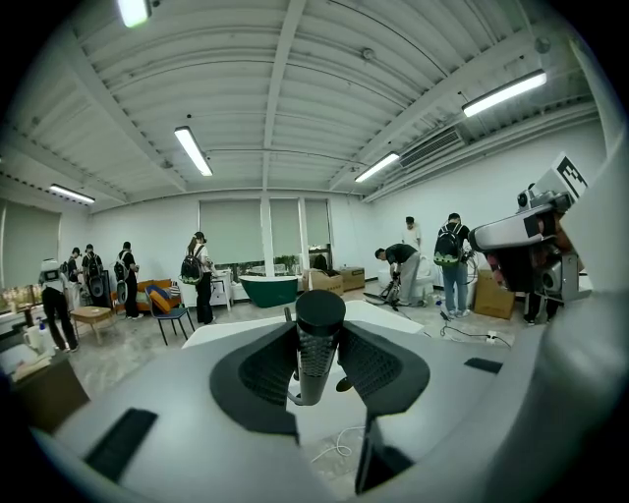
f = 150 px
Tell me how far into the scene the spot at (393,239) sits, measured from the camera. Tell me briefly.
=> Approximately 3.78 m.
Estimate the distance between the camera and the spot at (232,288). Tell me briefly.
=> 3.00 m, roughly.
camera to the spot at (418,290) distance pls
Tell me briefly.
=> It's about 2.43 m away.
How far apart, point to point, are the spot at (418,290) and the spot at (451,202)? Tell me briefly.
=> They're about 1.88 m apart.
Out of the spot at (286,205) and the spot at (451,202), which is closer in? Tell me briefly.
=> The nearer one is the spot at (451,202).
